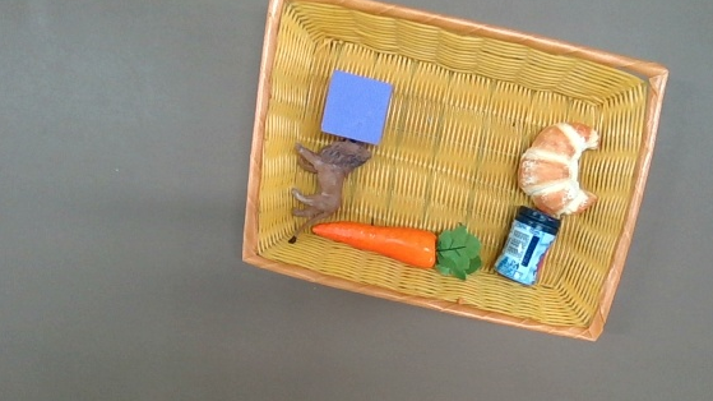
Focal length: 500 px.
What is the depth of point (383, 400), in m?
0.605
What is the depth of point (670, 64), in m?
0.528
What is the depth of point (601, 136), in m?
0.530
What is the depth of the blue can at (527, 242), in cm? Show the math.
Physical size ≈ 7.9 cm
Edge pixels: (512, 280), (541, 212)
Size in pixels = √((541 − 512)² + (280 − 212)²) = 74 px
Depth = focal length × physical size / size in pixels = 500 × 7.9 / 74 = 53.4 cm
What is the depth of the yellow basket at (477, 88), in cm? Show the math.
Physical size ≈ 39.0 cm
Edge pixels: (255, 122), (637, 206)
Size in pixels = √((637 − 255)² + (206 − 122)²) = 391 px
Depth = focal length × physical size / size in pixels = 500 × 39.0 / 391 = 49.9 cm
